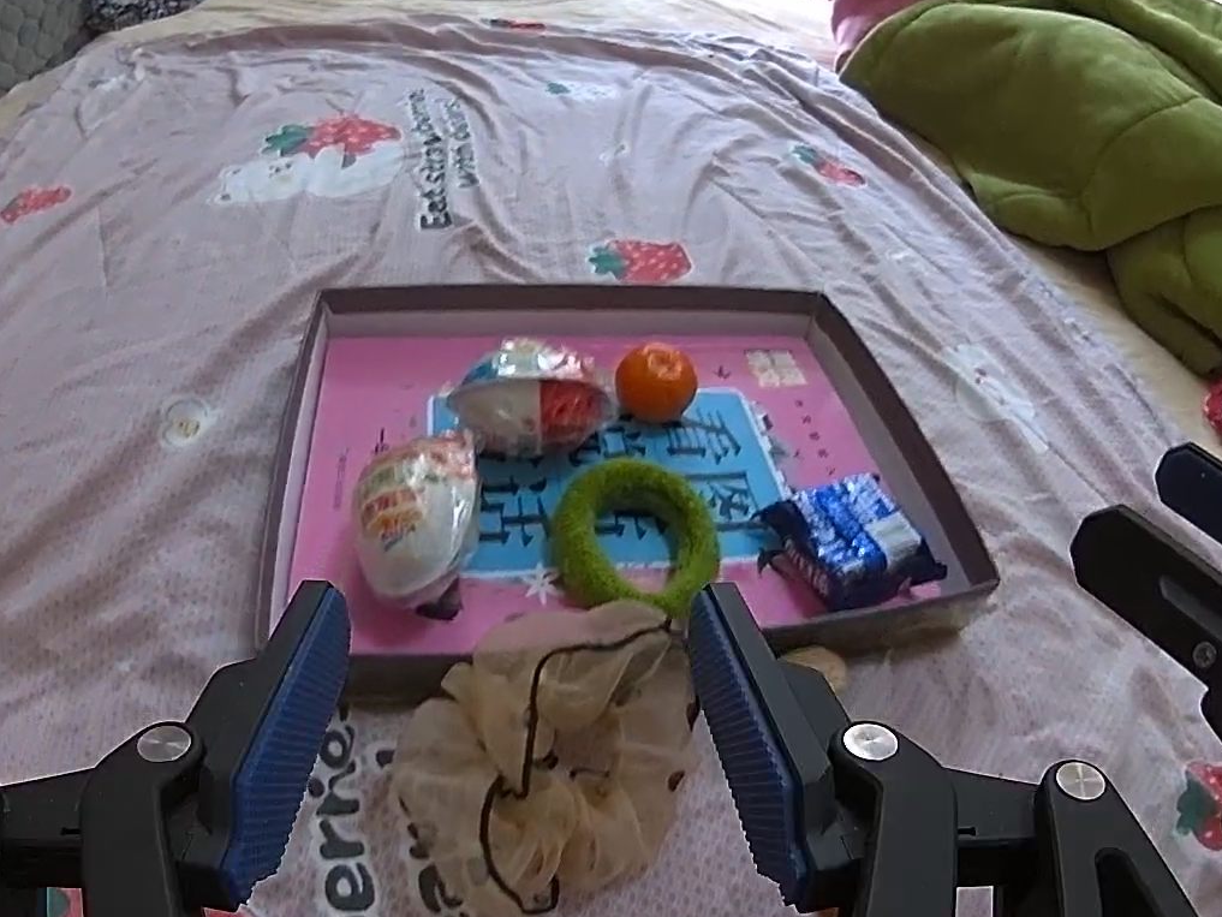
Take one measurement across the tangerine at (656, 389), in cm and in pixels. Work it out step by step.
Actual size ≈ 4.0 cm
Opposite edges: (656, 341), (656, 423)
Size in pixels = 423 - 341 = 82 px
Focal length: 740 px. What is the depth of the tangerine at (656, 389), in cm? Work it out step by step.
Depth = focal length * actual size / size in pixels = 740 * 4.0 / 82 = 36.1 cm
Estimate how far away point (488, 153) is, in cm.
58.6
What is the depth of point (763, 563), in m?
0.306
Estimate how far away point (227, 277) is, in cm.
43.9
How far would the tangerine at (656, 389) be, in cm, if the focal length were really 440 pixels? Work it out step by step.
Depth = focal length * actual size / size in pixels = 440 * 4.0 / 82 = 21.5 cm
